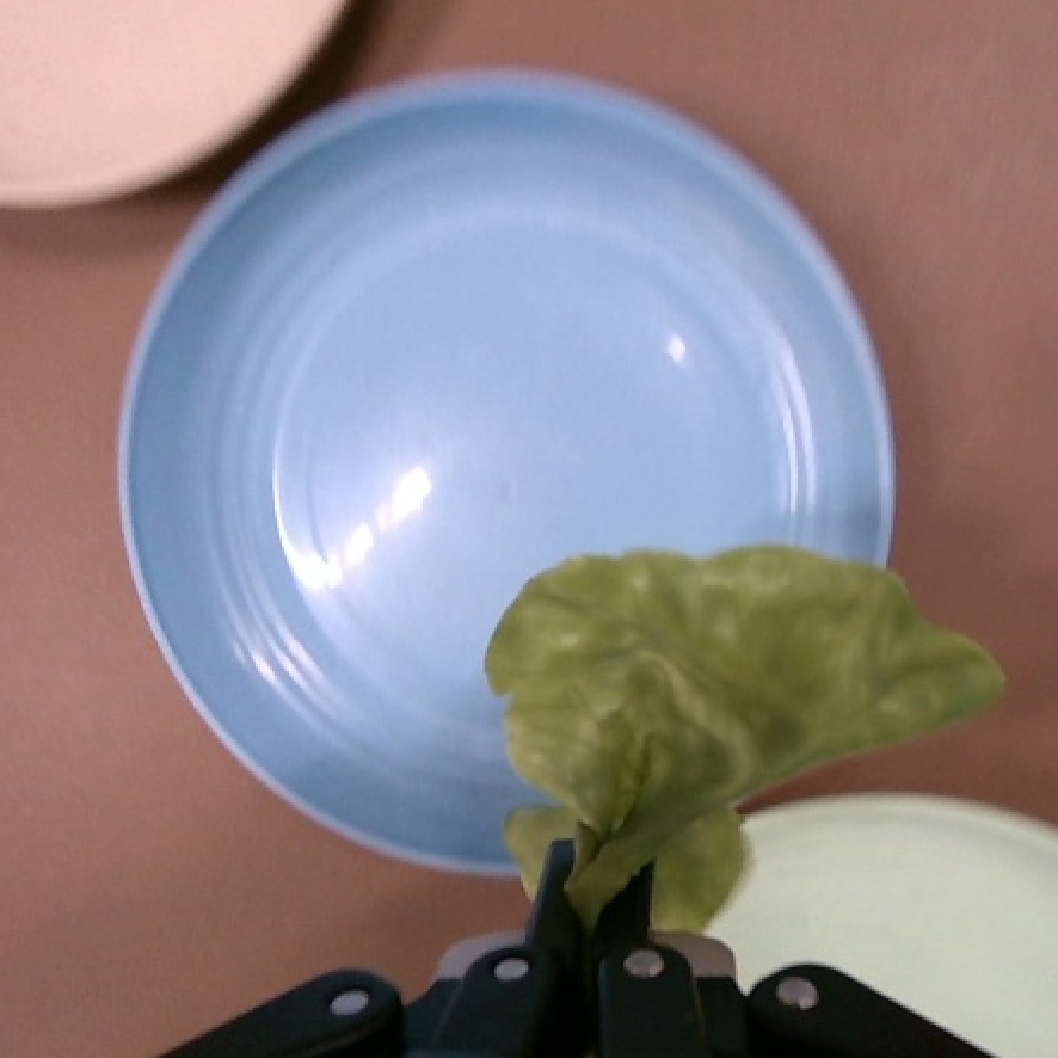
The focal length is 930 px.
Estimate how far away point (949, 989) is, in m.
0.25
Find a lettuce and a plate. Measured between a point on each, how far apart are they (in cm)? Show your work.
Lettuce: pixel (674, 684), depth ≈ 14.7 cm
Plate: pixel (500, 325), depth ≈ 24.5 cm
Difference across the image ≈ 9.3 cm
Depth difference = 24.5 - 14.7 = 9.8 cm
Total distance = √(difference across the image² + depth difference²) = √(9.3² + 9.8²) = 13.5 cm
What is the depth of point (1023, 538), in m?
0.24
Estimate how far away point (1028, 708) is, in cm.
24.8
